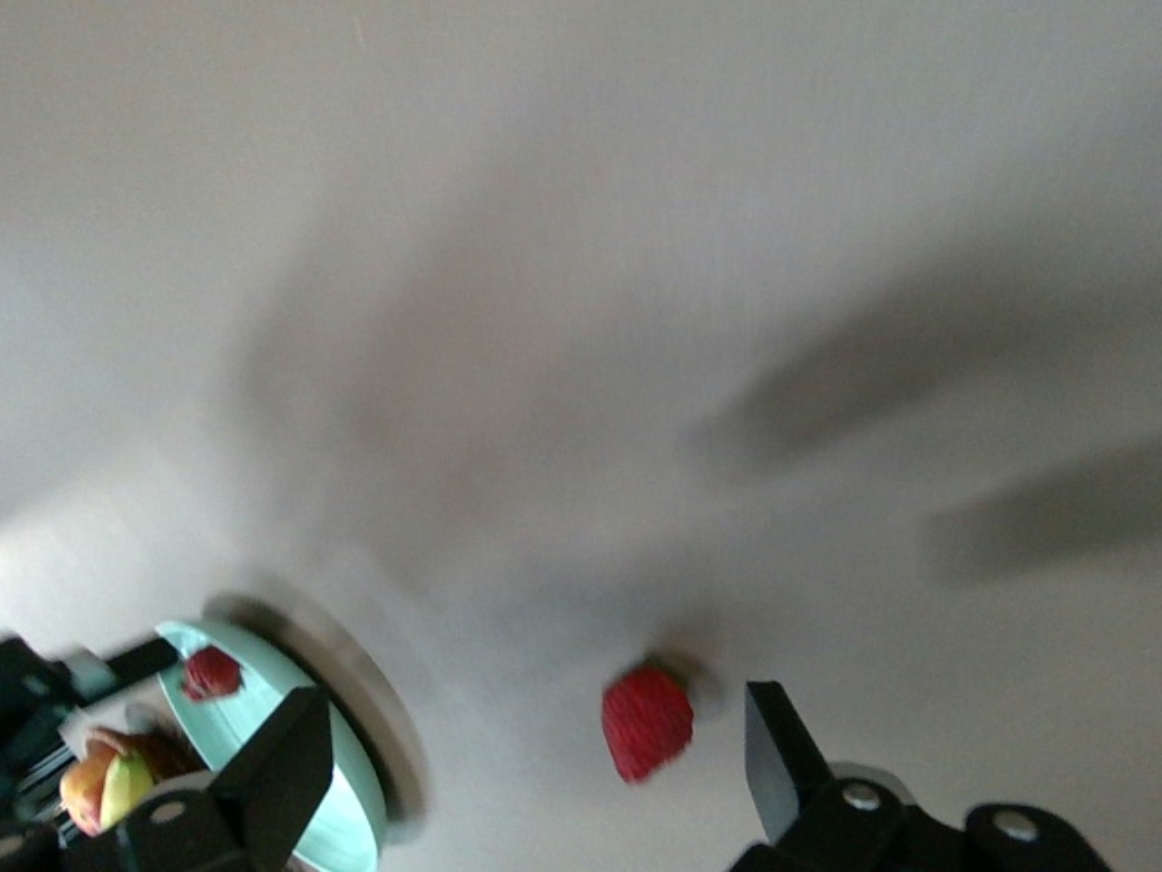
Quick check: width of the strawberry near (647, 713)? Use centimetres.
3.1 cm
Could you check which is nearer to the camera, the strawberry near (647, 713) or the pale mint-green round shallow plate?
The strawberry
